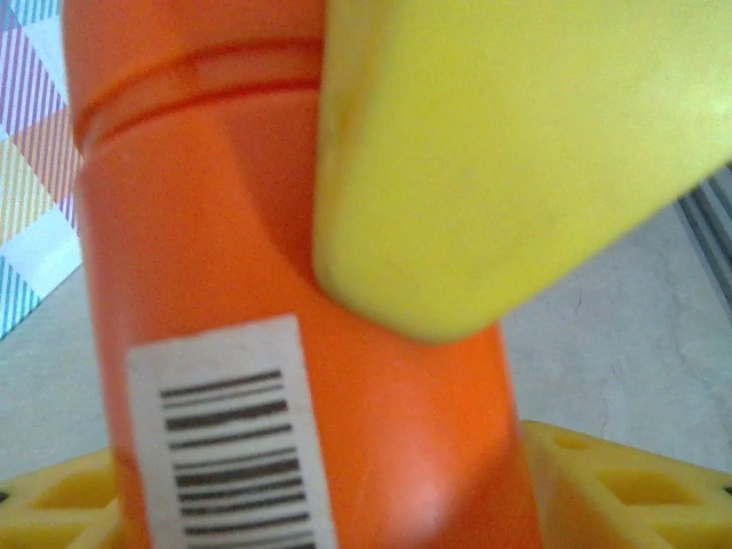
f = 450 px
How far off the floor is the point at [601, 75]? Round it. Approx. 30 centimetres
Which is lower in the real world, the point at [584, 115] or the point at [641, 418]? The point at [641, 418]
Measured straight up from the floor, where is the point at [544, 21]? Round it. Approx. 30 centimetres
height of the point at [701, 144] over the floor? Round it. Approx. 29 centimetres
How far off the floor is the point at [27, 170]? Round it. Approx. 13 centimetres
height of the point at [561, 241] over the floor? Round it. Approx. 29 centimetres
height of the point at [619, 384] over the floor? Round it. Approx. 0 centimetres
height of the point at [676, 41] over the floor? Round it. Approx. 30 centimetres
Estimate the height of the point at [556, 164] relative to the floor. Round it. Approx. 30 centimetres
